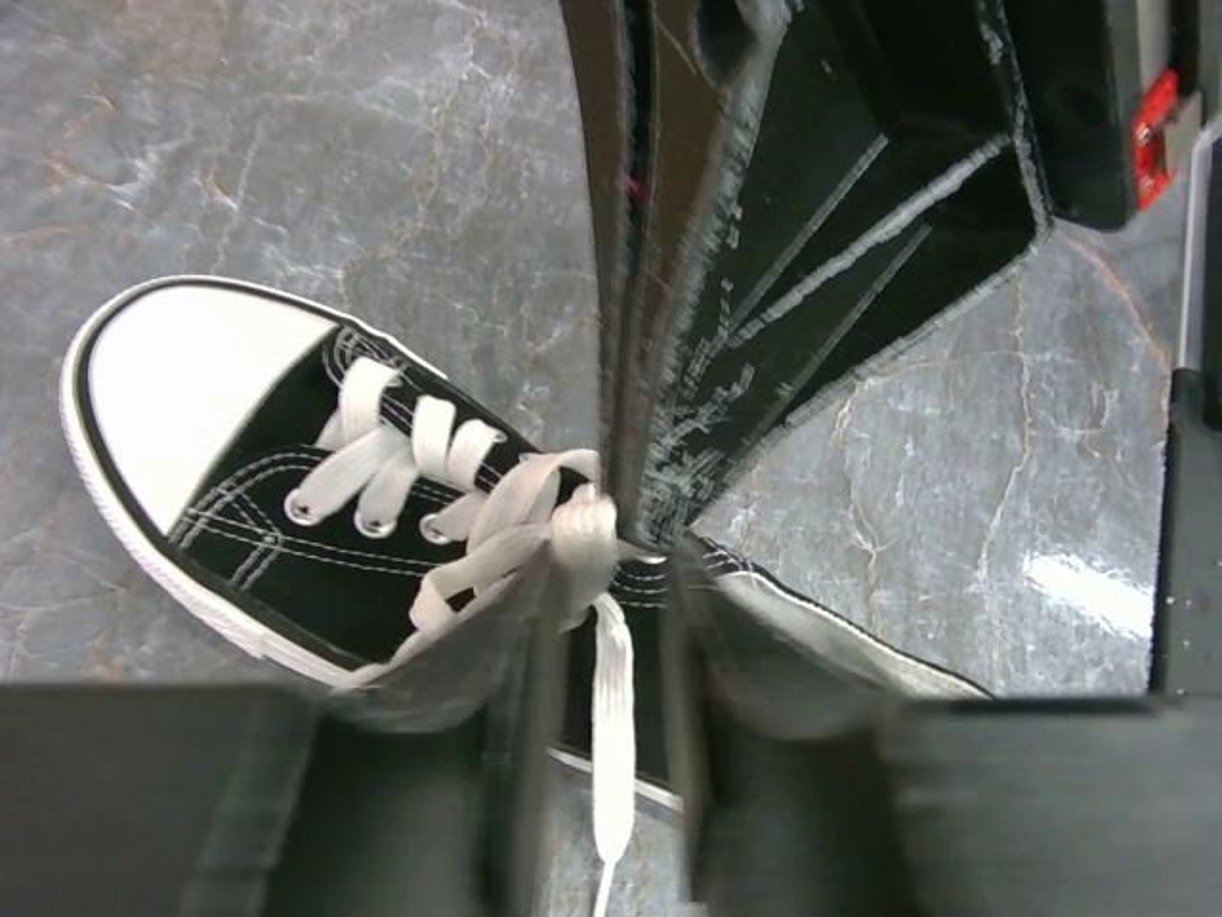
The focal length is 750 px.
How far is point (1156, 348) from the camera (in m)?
0.342
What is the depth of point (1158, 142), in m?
0.096
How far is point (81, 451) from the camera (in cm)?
18.5
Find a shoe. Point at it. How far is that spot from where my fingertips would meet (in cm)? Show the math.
Where the fingertips would meet: pixel (614, 555), depth ~ 14.9 cm
Shoe: pixel (298, 476), depth ~ 18.4 cm
Forward = object depth - fingertip depth = 18.4 - 14.9 = 3.5 cm
Right of the fingertips ~ -7.8 cm
Down from the fingertips ~ -1.5 cm
Distance = sqrt(forward**2 + right**2 + down**2) = sqrt(3.5**2 + (-7.8)**2 + (-1.5)**2) = 8.7 cm
